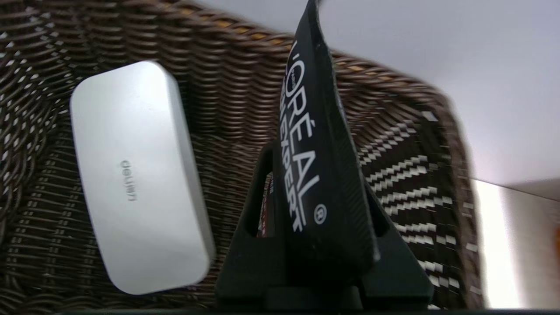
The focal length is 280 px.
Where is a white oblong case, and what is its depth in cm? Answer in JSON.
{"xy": [136, 174], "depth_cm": 15.7}
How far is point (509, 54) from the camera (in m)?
0.16
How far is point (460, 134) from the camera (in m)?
0.18
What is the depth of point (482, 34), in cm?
15.1
